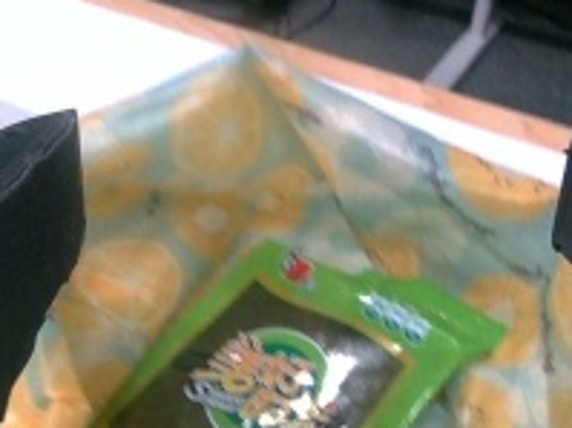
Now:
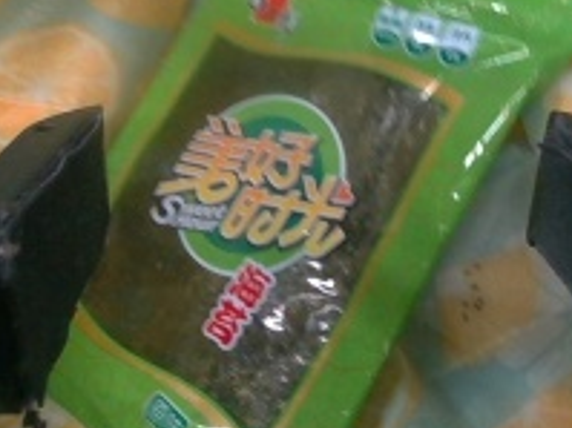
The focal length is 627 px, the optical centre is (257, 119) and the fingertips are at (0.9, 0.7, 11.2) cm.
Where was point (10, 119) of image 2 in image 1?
[110, 294]
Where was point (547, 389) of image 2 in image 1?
out of view
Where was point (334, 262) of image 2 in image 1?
out of view
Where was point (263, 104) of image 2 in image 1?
[280, 334]
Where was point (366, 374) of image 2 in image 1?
out of view
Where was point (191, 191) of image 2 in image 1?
[218, 381]
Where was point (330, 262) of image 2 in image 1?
out of view
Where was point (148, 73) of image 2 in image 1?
[197, 288]
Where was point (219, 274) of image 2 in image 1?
out of view
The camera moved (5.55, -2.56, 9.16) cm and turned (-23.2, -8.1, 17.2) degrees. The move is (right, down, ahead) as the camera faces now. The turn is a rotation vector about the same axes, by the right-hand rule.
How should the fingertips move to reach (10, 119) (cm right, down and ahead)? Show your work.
In image 1: (110, 294)
Lens distortion: small
Corrected for the turn = (110, 294) rotated by (23.2, 8.1, -17.2) degrees = (222, 58)
Parallax in x = 222 - 10 = 212 px
Pixels from centre = 222 - 257 = -35 px
Depth = (focal length · move right - pixels from centre · move ahead) / parallax = (627 · 5.55 - (-35) · 9.16) / 212 = (3479.85 - (-320.6)) / 212 = 3800.45 / 212 = 17.9 cm
Right of the camera = (x - centre x) · depth / focal length = (10 - 257) · 17.9 / 627 = -7.1 cm
Down from the camera = (y - centre y) · depth / focal length = (119 - 119) · 17.9 / 627 = 0.0 cm
From the fingertips = (right, down, depth) - fingertips = (-7.1, 0.0, 17.9) - (0.9, 0.7, 11.2) = (-8.0, -0.7, 6.7) cm
Would the fingertips close on that exact spot? no
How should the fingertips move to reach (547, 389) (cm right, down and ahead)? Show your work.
In image 1: out of view, so can't triangulate
Depth ≈ 12.5 cm
Right of the camera = (x - centre x) · depth / focal length = (547 - 257) · 12.5 / 627 = 5.8 cm
Down from the camera = (y - centre y) · depth / focal length = (389 - 119) · 12.5 / 627 = 5.4 cm
From the fingertips = (right, down, depth) - fingertips = (5.8, 5.4, 12.5) - (0.9, 0.7, 11.2) = (4.9, 4.7, 1.3) cm
Would the fingertips close on that exact spot? no
